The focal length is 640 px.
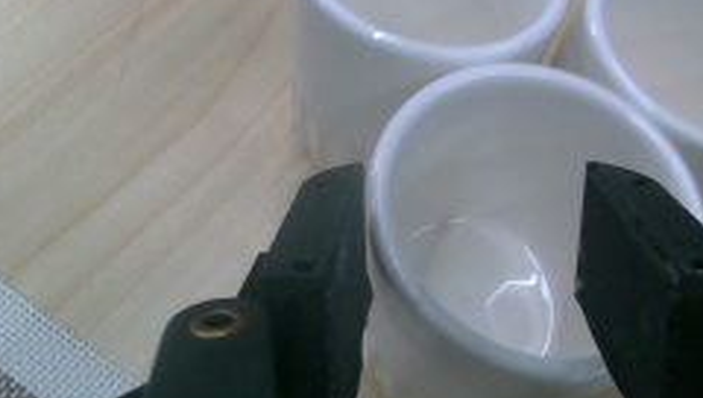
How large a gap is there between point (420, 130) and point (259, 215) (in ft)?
0.241

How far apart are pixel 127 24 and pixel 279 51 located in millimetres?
49

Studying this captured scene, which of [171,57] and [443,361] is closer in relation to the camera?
[443,361]

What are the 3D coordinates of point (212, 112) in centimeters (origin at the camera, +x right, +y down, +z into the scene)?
(-4.1, -2.6, 19.5)

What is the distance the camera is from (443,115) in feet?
0.411

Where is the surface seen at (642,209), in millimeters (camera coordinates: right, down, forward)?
(39, 1, 81)

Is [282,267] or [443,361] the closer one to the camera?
[282,267]

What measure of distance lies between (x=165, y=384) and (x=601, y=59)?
0.107m

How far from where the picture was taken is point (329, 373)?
7.4 cm

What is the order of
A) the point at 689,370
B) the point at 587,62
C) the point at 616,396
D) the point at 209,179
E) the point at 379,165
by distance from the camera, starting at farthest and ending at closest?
the point at 209,179, the point at 616,396, the point at 587,62, the point at 379,165, the point at 689,370

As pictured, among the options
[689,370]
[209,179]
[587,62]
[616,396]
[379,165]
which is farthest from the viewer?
[209,179]

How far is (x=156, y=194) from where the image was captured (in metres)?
0.181

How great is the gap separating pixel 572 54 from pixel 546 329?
76 millimetres

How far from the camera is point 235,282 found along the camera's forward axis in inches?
6.73

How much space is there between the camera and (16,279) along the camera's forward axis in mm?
167

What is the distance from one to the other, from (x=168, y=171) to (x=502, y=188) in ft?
0.308

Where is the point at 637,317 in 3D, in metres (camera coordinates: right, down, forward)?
(0.036, 0.015, 0.076)

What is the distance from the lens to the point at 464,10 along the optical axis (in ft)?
0.554

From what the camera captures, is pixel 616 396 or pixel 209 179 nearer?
pixel 616 396

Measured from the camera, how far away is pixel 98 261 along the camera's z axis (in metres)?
0.171

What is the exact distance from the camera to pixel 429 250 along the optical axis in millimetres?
179

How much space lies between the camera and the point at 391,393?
0.507 ft

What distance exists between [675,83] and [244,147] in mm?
125
